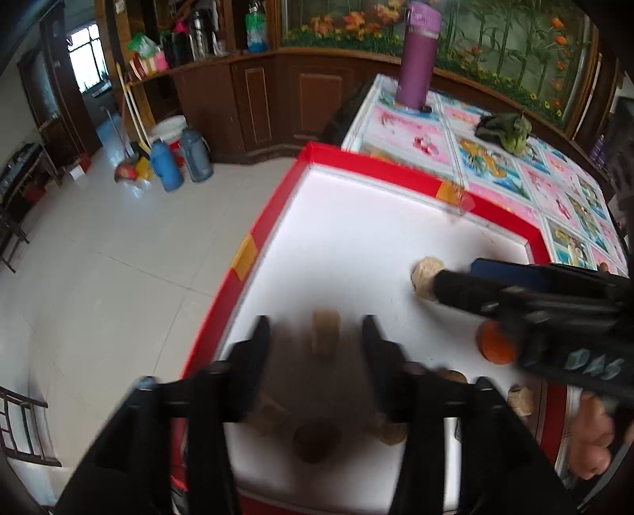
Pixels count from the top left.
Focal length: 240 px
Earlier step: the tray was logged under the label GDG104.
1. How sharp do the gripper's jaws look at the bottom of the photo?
Somewhat blurry
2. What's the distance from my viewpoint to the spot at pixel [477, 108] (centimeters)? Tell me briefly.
Close to 41.0 cm.
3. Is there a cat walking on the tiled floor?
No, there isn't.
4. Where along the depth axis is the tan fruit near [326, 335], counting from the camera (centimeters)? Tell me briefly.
11.9 cm, roughly.
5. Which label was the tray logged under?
GDG104
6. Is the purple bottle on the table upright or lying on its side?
The purple bottle is standing upright.
